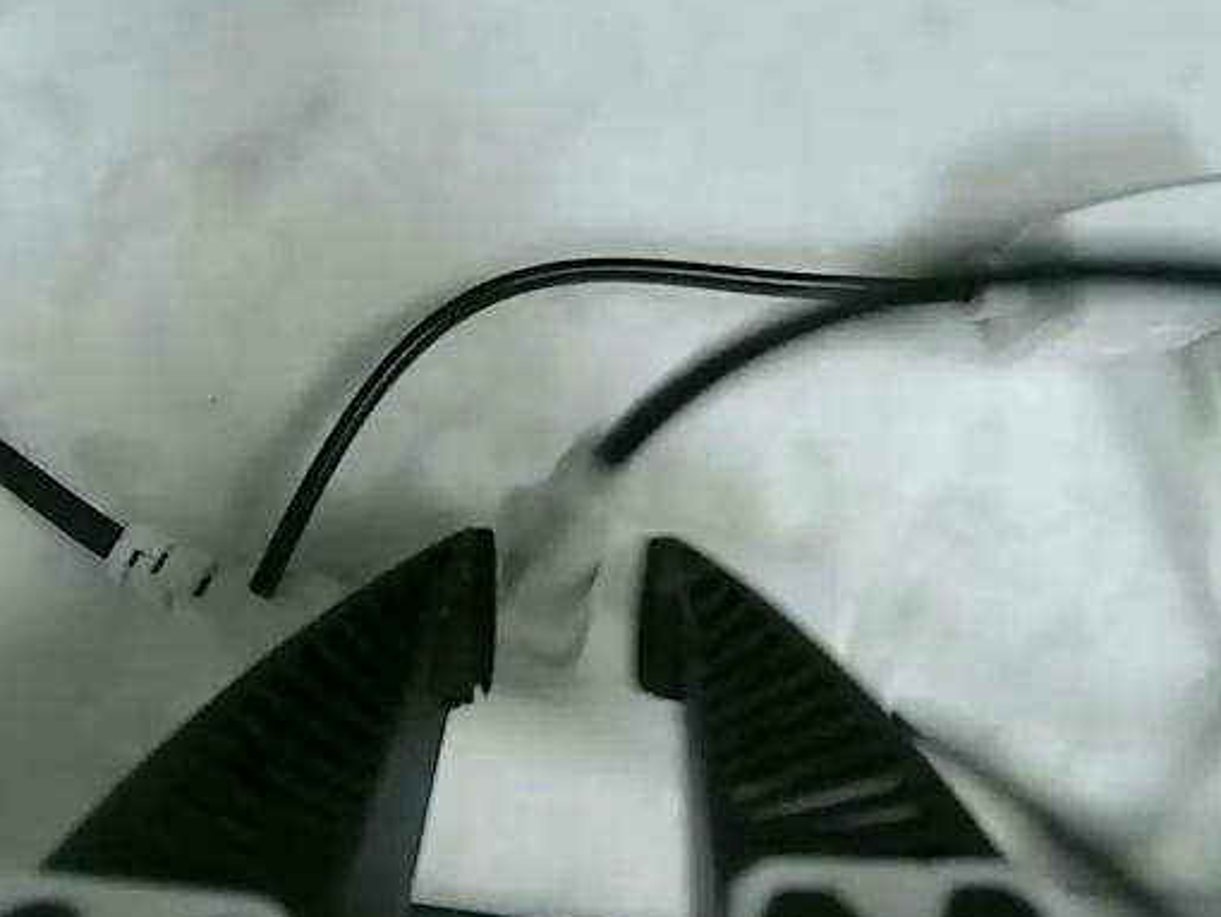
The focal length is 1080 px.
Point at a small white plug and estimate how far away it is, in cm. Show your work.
Location: (556, 523)
Endpoints: (526, 658), (567, 451)
Span in the image = √((567 − 526)² + (658 − 451)²) = 211 px
Physical span ≈ 3.3 cm
Distance from the camera = focal length × physical span ÷ span in the image = 1080 × 3.3 ÷ 211 = 16.9 cm
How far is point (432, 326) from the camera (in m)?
0.171
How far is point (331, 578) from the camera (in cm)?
16.3
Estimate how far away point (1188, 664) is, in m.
0.174
